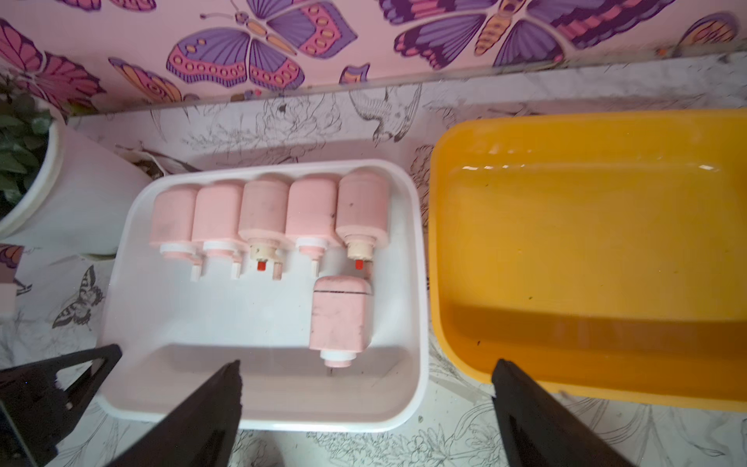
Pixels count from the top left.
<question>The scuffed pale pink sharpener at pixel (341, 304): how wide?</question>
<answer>It's about 0.058 metres across.</answer>
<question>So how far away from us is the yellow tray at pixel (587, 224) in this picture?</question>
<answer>It's roughly 0.310 metres from the lens.</answer>
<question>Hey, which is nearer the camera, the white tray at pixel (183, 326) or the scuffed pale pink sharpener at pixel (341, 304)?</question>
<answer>Going with the scuffed pale pink sharpener.</answer>
